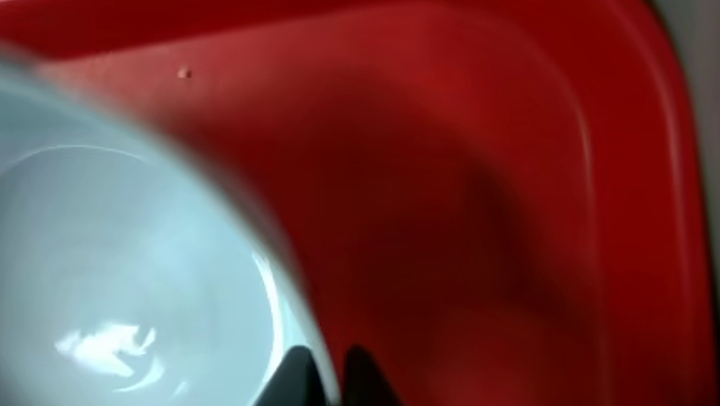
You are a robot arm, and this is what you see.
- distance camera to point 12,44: 12.7 cm.
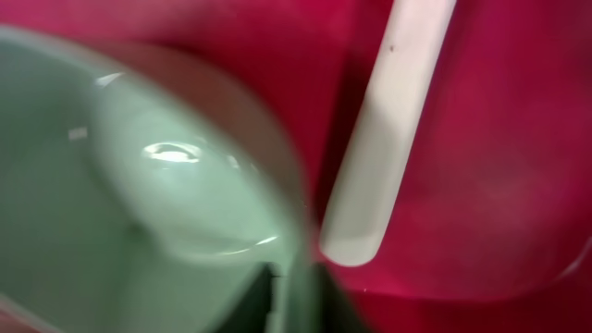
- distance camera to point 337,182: 11.0 cm.
